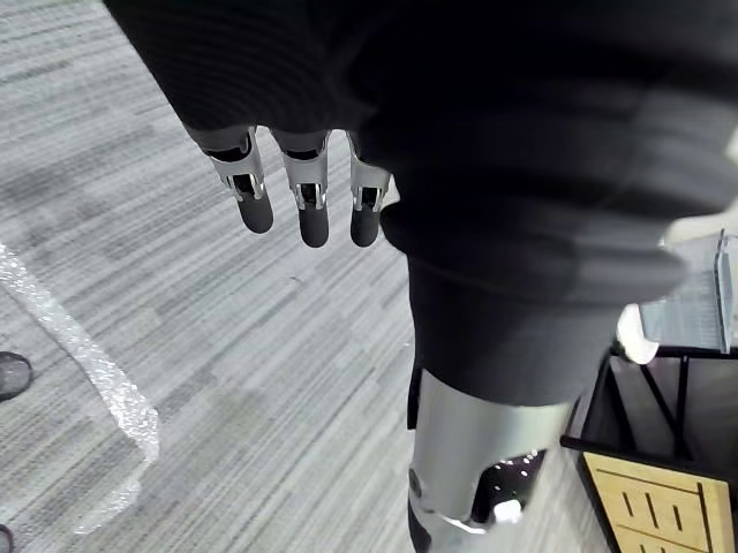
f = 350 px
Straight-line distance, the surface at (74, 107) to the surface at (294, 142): 0.699 m.
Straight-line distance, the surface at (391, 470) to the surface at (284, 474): 0.274 m.
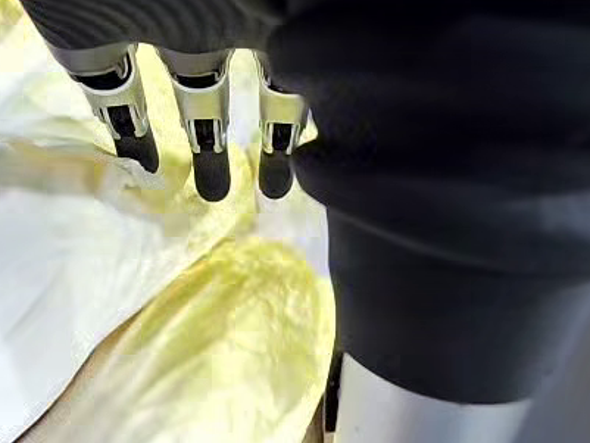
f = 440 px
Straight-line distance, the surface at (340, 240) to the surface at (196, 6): 0.048 m.
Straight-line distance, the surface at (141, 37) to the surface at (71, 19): 0.014 m.
